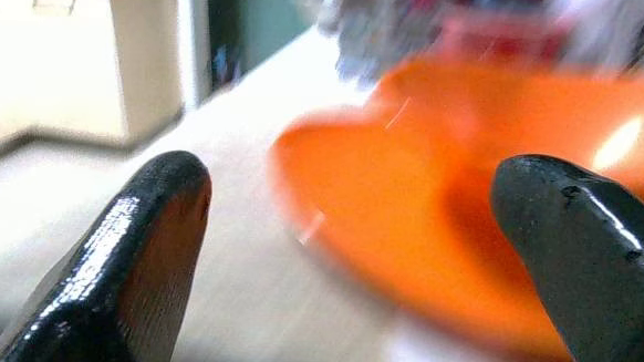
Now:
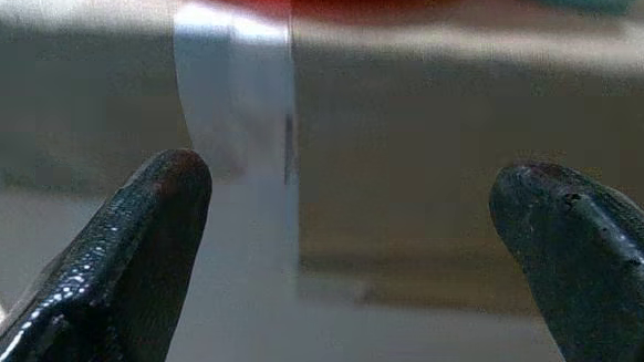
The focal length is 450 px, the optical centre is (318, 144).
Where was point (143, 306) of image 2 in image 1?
on the gripper
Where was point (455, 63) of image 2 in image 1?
out of view
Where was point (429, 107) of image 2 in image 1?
out of view
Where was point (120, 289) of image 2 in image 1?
on the gripper
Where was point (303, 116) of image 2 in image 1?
out of view
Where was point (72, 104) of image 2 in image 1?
out of view
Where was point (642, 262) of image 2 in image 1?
on the gripper
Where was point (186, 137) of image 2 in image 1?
out of view
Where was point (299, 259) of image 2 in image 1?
out of view
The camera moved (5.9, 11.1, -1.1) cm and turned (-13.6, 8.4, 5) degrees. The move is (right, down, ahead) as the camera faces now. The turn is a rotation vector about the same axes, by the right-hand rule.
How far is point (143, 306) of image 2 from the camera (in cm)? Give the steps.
In image 1: it moves with the camera, so can't triangulate
Depth by eye ≈ 6.7 cm
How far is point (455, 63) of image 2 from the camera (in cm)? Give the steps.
In image 1: out of view, so can't triangulate
Depth by eye ≈ 17.9 cm
